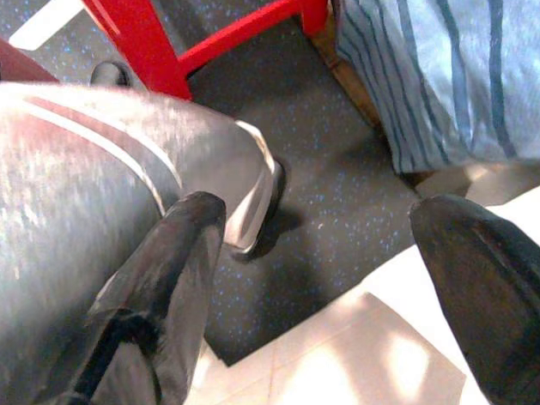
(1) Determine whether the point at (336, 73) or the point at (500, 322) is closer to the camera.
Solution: the point at (500, 322)
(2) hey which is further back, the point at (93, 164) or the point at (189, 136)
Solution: the point at (189, 136)
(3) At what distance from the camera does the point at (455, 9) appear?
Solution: around 27.4 cm
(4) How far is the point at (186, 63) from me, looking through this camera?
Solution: around 52.4 cm
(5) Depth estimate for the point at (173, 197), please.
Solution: around 10.4 cm
